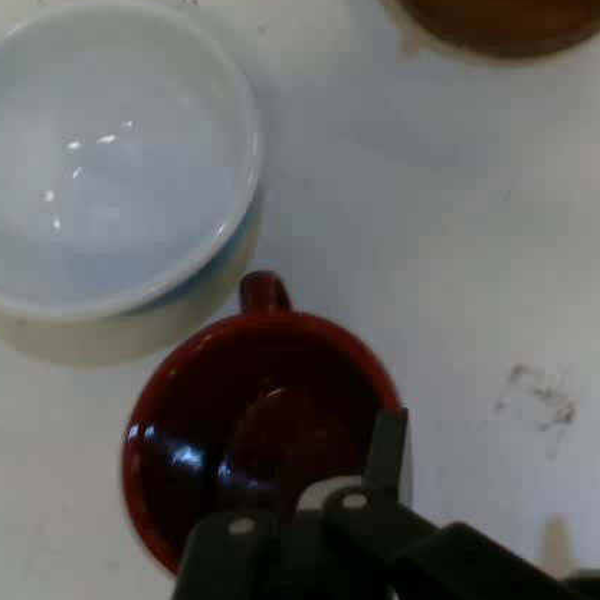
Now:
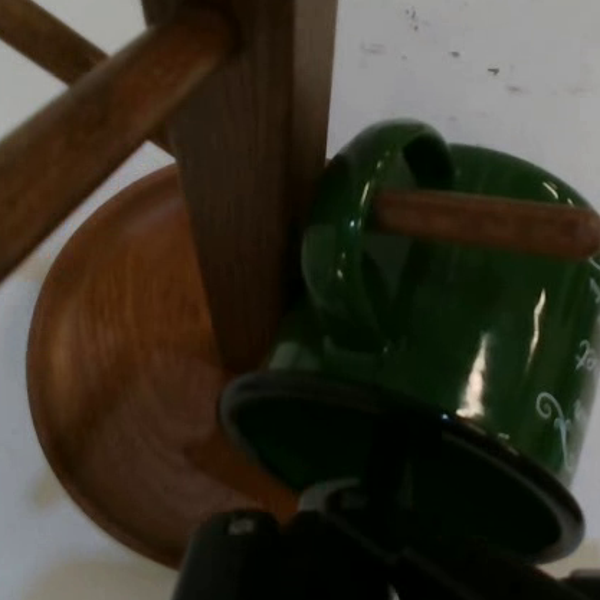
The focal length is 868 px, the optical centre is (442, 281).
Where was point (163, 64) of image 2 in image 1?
moved
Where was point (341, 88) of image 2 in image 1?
out of view
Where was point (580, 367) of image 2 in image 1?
out of view
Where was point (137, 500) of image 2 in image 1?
[468, 24]
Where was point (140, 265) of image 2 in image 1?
out of view
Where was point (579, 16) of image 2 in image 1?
out of view
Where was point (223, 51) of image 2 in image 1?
out of view
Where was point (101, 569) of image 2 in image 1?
[458, 75]
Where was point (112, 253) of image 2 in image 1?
out of view
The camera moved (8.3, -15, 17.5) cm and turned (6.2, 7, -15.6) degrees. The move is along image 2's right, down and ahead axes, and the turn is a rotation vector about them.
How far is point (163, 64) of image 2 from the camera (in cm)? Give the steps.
Same point in image 1: it moved, so can't triangulate
Estimated depth: about 10.5 cm
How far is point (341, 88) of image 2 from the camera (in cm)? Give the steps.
Same point in image 1: out of view, so can't triangulate
Estimated depth: about 36.2 cm
